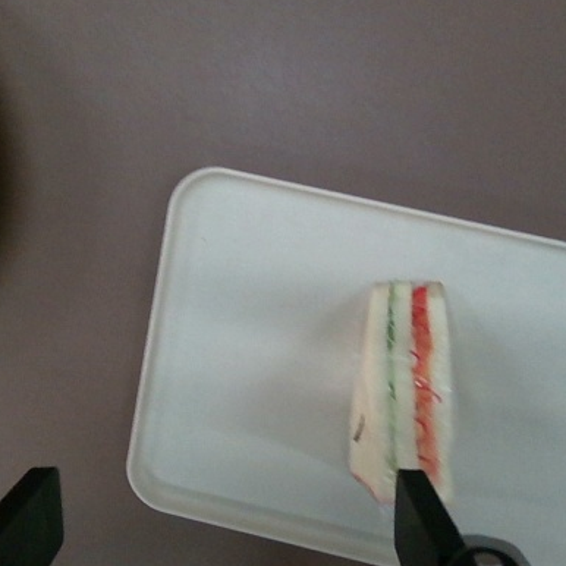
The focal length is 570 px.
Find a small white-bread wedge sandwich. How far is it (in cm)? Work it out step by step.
Pixel: (403, 393)
Edges: (353, 391), (452, 393)
Apparent size = √((452 - 353)² + (393 - 391)²) = 99 px
Actual size ≈ 7.0 cm
Distance from the camera = focal length × actual size / apparent size = 570 × 7.0 / 99 = 40.3 cm
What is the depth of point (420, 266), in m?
0.393
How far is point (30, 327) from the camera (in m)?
0.436
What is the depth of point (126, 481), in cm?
45.4
